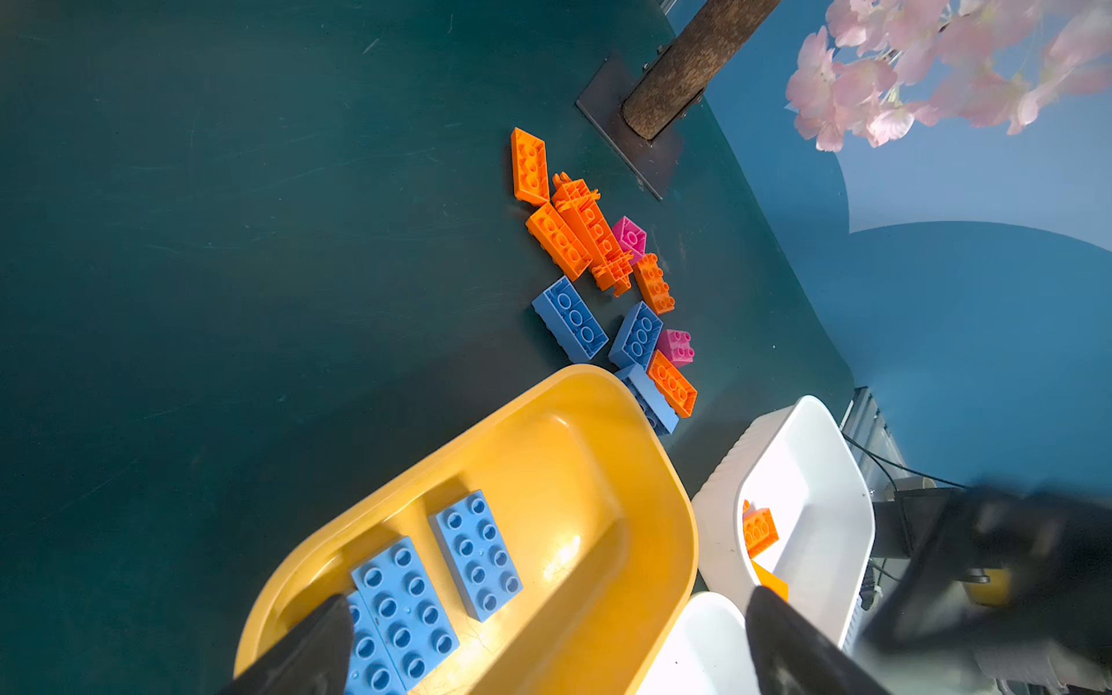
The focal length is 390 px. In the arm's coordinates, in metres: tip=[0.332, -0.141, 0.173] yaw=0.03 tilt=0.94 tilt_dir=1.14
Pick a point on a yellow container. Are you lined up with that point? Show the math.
Yellow container: at (565, 459)
Going straight down, the gripper lands at: (402, 570)
Gap right in the image ~ 0.119 m
Gap up in the image ~ 0.065 m
Image right, in the arm's axes = (cos(yaw), sin(yaw)) = (cos(0.03), sin(0.03)) = (1.000, 0.030)
Image up, in the arm's axes = (-sin(yaw), cos(yaw)) = (-0.030, 1.000)
Move = gap right * image right + gap up * image up = 0.119 * (1.000, 0.030) + 0.065 * (-0.030, 1.000) = (0.117, 0.069) m
Goal = tip + move = (0.332, -0.141) + (0.117, 0.069) = (0.449, -0.072) m
Length of the move = sqrt(0.117**2 + 0.069**2) = 0.136 m
Lined up (within 0.02 m)? 0.136 >= 0.02, so no
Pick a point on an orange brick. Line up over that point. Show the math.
Orange brick: at (677, 389)
Going straight down, the gripper lands at: (402, 570)
Gap right in the image ~ 0.250 m
Gap up in the image ~ 0.140 m
Image right, in the arm's axes = (cos(yaw), sin(yaw)) = (cos(0.03), sin(0.03)) = (1.000, 0.030)
Image up, in the arm's axes = (-sin(yaw), cos(yaw)) = (-0.030, 1.000)
Move = gap right * image right + gap up * image up = 0.250 * (1.000, 0.030) + 0.140 * (-0.030, 1.000) = (0.246, 0.148) m
Goal = tip + move = (0.332, -0.141) + (0.246, 0.148) = (0.578, 0.007) m
Length of the move = sqrt(0.246**2 + 0.148**2) = 0.287 m
Already lined up (within 0.02 m)? 0.287 >= 0.02, so no
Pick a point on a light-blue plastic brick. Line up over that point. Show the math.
Light-blue plastic brick: at (565, 314)
Going straight down, the gripper lands at: (402, 570)
Gap right in the image ~ 0.110 m
Gap up in the image ~ 0.174 m
Image right, in the arm's axes = (cos(yaw), sin(yaw)) = (cos(0.03), sin(0.03)) = (1.000, 0.030)
Image up, in the arm's axes = (-sin(yaw), cos(yaw)) = (-0.030, 1.000)
Move = gap right * image right + gap up * image up = 0.110 * (1.000, 0.030) + 0.174 * (-0.030, 1.000) = (0.105, 0.177) m
Goal = tip + move = (0.332, -0.141) + (0.105, 0.177) = (0.437, 0.036) m
Length of the move = sqrt(0.105**2 + 0.177**2) = 0.206 m
Already lined up (within 0.02 m)? 0.206 >= 0.02, so no
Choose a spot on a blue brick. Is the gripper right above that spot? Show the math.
Blue brick: at (472, 546)
Going straight down, the gripper lands at: (402, 570)
Gap right in the image ~ 0.037 m
Gap up in the image ~ 0.010 m
Image right, in the arm's axes = (cos(yaw), sin(yaw)) = (cos(0.03), sin(0.03)) = (1.000, 0.030)
Image up, in the arm's axes = (-sin(yaw), cos(yaw)) = (-0.030, 1.000)
Move = gap right * image right + gap up * image up = 0.037 * (1.000, 0.030) + 0.010 * (-0.030, 1.000) = (0.037, 0.011) m
Goal = tip + move = (0.332, -0.141) + (0.037, 0.011) = (0.369, -0.130) m
Length of the move = sqrt(0.037**2 + 0.011**2) = 0.039 m
Lined up (within 0.02 m)? 0.039 >= 0.02, so no
